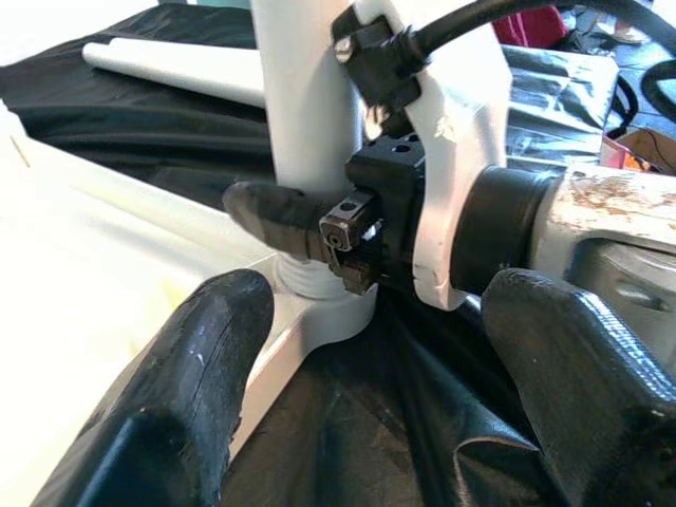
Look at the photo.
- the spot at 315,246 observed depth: 167 mm.
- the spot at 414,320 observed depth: 220 mm.
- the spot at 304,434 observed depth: 188 mm.
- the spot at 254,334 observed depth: 88 mm.
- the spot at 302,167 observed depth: 166 mm.
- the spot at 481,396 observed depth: 190 mm.
